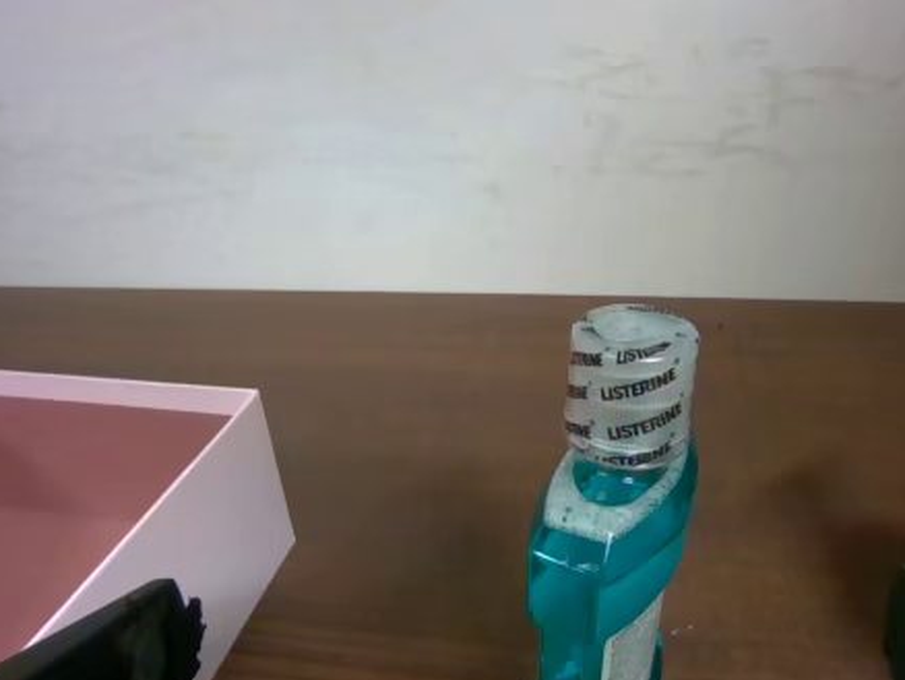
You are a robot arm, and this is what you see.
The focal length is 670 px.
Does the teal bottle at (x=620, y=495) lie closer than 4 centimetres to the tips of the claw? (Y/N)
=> N
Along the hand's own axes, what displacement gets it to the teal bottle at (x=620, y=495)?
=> right: 2.8 centimetres, down: 2.9 centimetres, forward: 7.1 centimetres
